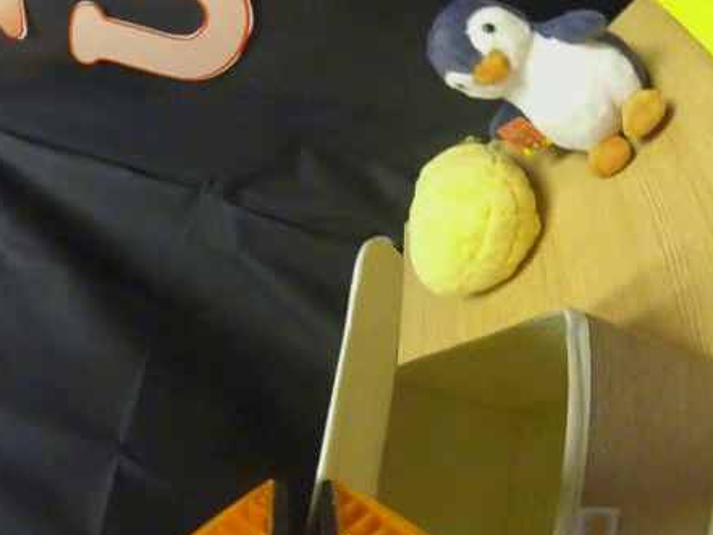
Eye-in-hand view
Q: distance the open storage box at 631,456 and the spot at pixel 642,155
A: 332 millimeters
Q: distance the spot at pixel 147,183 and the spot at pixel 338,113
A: 431 millimeters
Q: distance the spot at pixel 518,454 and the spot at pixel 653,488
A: 186 millimeters
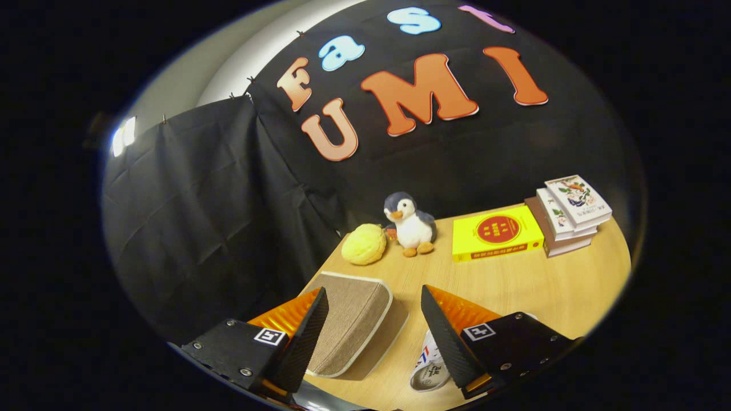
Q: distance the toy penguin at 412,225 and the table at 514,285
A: 354 millimeters
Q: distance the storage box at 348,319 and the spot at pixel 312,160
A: 903 millimeters
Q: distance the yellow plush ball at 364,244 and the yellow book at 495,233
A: 410 millimeters
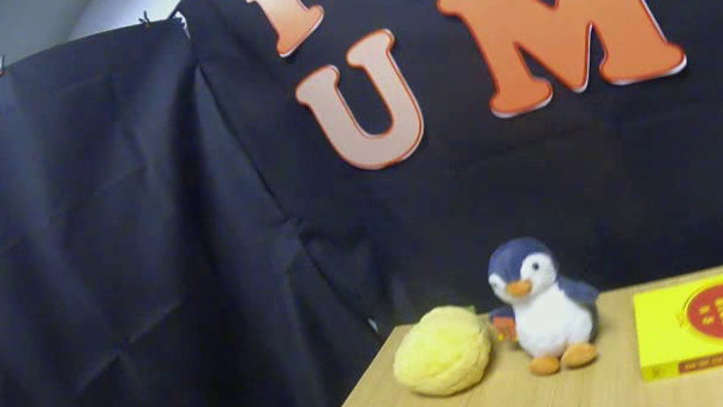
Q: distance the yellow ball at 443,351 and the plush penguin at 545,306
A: 169 millimeters
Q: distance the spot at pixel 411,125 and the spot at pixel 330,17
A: 343 millimeters
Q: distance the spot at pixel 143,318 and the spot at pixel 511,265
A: 847 millimeters
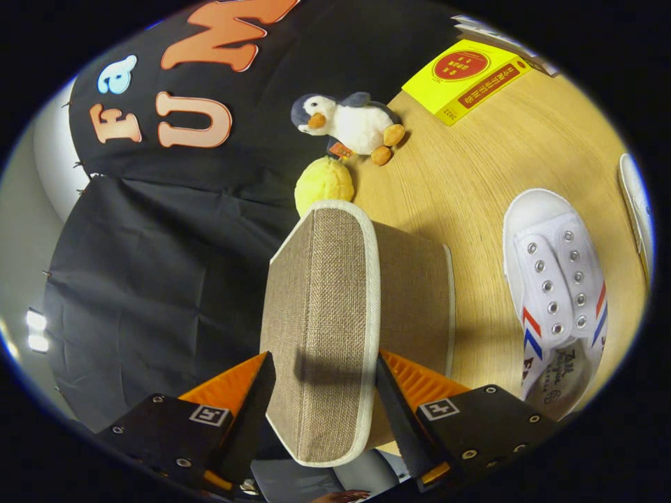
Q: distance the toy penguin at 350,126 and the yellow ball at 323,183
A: 147 millimeters
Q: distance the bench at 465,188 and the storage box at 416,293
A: 172 millimeters
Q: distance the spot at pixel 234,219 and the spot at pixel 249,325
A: 535 millimeters
